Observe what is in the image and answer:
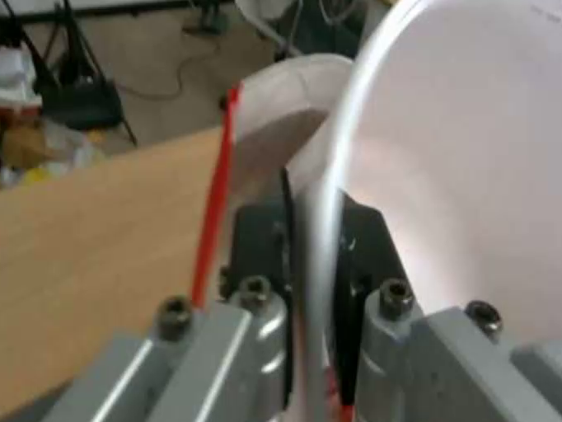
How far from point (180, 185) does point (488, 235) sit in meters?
0.456

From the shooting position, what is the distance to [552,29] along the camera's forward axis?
185 millimetres

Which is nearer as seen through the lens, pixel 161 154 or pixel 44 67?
pixel 161 154

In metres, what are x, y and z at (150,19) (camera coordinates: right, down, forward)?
(-0.853, -0.941, 2.568)

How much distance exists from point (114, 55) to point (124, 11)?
402 millimetres

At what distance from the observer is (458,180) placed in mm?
209

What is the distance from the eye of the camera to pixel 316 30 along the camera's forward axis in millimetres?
1649

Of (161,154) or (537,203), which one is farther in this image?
(161,154)

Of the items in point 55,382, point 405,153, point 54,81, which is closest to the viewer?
point 405,153

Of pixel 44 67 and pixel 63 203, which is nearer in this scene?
pixel 63 203

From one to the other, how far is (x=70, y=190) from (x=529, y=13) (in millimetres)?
538

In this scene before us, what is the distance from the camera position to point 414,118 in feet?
0.646

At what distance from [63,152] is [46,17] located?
1201mm

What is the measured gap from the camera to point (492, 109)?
200 millimetres

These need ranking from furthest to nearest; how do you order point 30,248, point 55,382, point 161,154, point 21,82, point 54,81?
point 54,81, point 21,82, point 161,154, point 30,248, point 55,382

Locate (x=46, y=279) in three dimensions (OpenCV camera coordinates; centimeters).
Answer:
(-26.9, 5.9, 45.0)

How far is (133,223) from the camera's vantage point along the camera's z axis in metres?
0.523

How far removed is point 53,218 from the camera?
1.649 feet

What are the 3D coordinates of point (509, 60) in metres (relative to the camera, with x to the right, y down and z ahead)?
(0.108, -0.054, 0.190)

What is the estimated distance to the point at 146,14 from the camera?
2.602 m

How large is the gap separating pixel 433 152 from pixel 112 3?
264.5 centimetres

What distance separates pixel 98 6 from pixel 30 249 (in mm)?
2288

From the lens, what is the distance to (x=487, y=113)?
0.200m
